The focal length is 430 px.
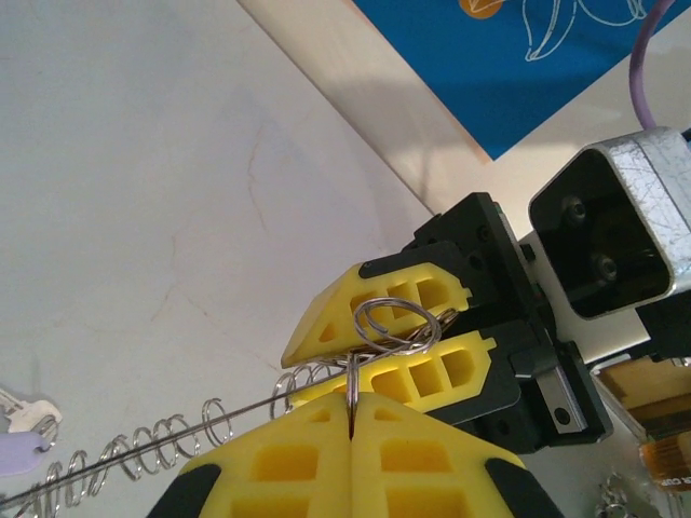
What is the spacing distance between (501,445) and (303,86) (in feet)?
2.06

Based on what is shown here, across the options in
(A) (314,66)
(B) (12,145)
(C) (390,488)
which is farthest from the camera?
(A) (314,66)

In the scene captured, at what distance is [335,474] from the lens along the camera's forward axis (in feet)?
0.20

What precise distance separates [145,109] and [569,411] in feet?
1.50

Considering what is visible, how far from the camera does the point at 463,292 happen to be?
14.8cm

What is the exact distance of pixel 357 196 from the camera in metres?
0.60

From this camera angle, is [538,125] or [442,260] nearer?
[442,260]

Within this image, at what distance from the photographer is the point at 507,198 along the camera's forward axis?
67.7 centimetres

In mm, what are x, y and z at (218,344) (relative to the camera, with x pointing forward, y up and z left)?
(352, -72, 106)

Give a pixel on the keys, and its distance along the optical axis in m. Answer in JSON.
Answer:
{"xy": [24, 425], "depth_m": 0.247}

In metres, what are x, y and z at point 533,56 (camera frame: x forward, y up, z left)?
(0.577, 0.277, -0.257)

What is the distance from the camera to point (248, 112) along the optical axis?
0.55 metres

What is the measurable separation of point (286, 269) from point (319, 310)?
0.31 metres

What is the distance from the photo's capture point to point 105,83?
0.42 meters

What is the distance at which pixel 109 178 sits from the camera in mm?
370

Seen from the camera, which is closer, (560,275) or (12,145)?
(560,275)

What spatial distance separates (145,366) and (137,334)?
2.6 centimetres

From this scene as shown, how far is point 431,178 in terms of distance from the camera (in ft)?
2.34
